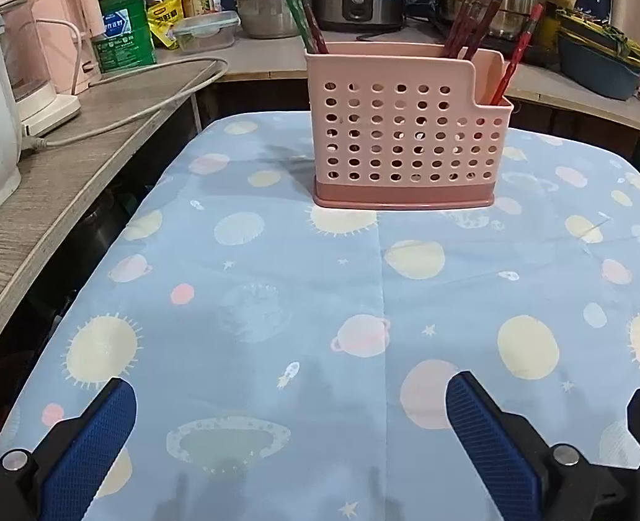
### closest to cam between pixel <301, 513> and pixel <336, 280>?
pixel <301, 513>

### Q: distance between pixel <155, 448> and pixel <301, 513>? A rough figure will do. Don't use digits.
ten centimetres

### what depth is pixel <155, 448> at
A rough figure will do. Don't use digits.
twenty centimetres

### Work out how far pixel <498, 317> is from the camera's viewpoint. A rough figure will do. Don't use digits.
twenty-six centimetres

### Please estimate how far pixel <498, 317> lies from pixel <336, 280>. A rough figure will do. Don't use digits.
thirteen centimetres

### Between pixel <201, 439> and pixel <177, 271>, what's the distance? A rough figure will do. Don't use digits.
fifteen centimetres

